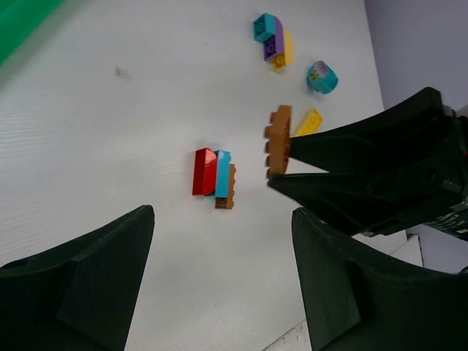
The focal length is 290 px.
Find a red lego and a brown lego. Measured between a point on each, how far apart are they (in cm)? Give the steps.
Red lego: at (205, 156), depth ≈ 37.6 cm
Brown lego: at (276, 131), depth ≈ 19.5 cm
Difference in the image plane ≈ 6.4 cm
Depth difference = 37.6 - 19.5 = 18.1 cm
Total distance = √(difference in the image plane² + depth difference²) = √(6.4² + 18.1²) = 19.2 cm
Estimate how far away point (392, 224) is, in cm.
19.7
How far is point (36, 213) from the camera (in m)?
0.293
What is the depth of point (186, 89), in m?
0.398
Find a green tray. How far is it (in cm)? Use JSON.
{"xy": [22, 16], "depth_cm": 26.2}
